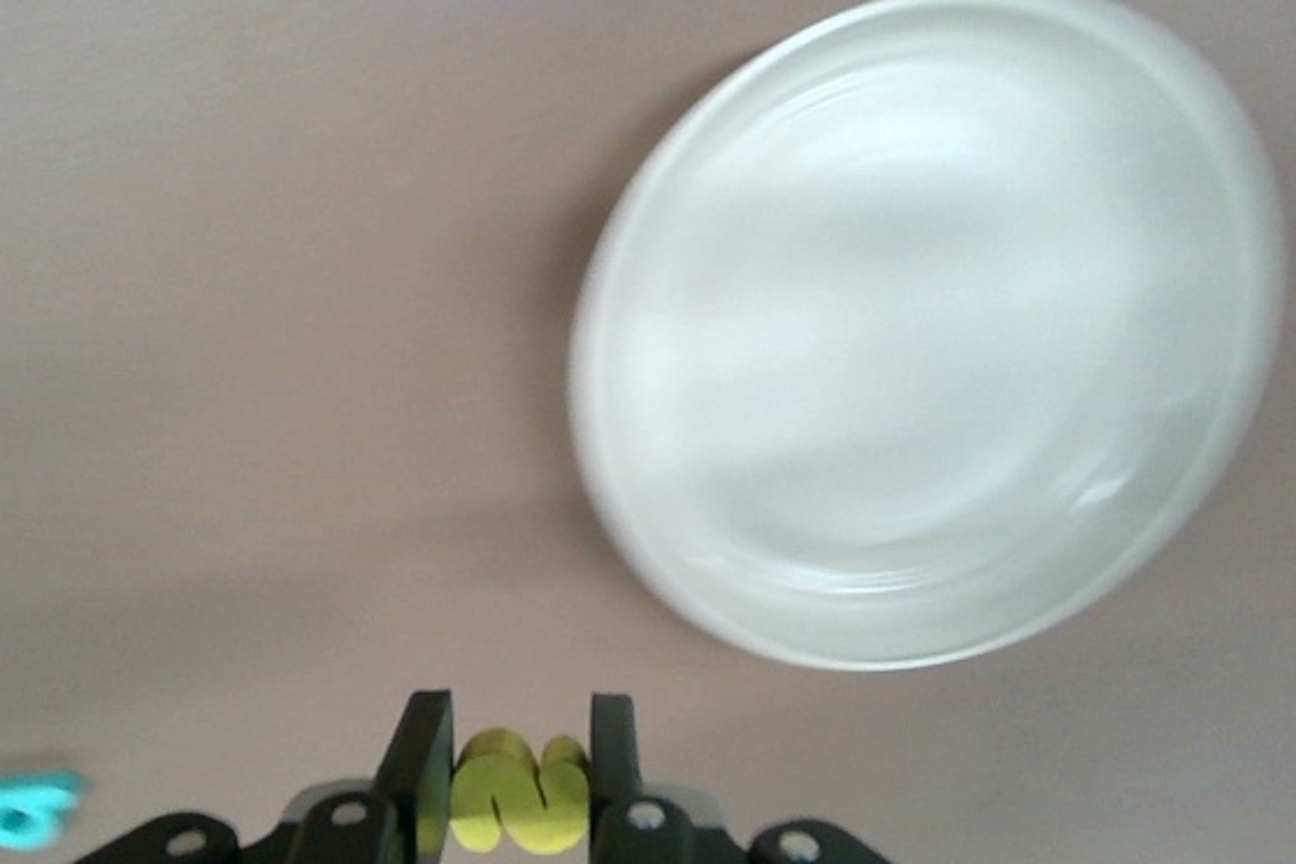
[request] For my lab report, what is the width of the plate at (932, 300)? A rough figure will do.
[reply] 22 cm
